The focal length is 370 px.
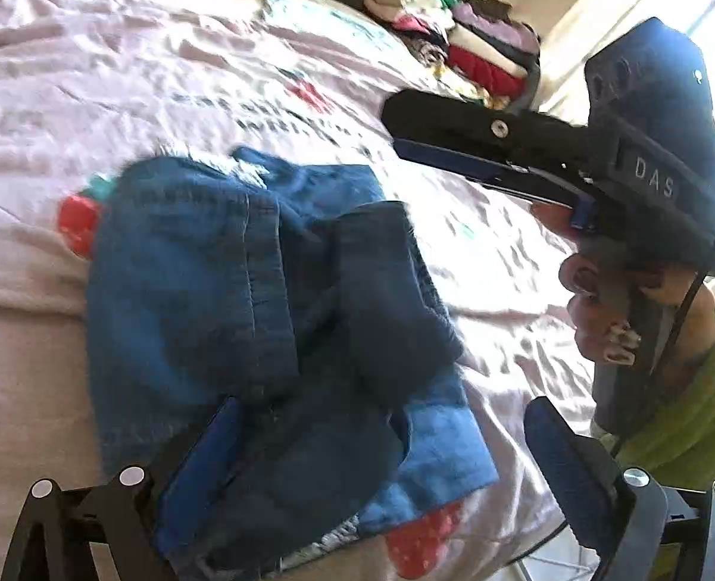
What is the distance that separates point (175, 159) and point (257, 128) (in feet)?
0.478

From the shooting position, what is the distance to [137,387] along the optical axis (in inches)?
4.06

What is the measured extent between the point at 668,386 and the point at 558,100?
1.875m

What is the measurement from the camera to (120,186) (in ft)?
0.467

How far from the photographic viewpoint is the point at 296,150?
28.2 cm

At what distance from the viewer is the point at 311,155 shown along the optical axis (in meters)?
0.288

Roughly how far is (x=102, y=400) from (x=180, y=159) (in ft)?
0.367

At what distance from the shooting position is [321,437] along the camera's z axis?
0.116 m

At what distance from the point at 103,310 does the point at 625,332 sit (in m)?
0.216

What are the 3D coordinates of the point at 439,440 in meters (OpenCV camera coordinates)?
(0.041, 0.077, 0.172)

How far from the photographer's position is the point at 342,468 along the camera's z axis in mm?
114

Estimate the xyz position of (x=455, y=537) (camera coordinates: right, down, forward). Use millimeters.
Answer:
(52, 139, 166)

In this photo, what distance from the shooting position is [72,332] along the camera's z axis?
120 mm

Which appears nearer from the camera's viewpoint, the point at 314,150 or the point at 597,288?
the point at 597,288

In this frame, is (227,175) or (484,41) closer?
(227,175)

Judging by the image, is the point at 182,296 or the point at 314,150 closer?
the point at 182,296

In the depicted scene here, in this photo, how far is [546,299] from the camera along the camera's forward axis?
1.100 feet
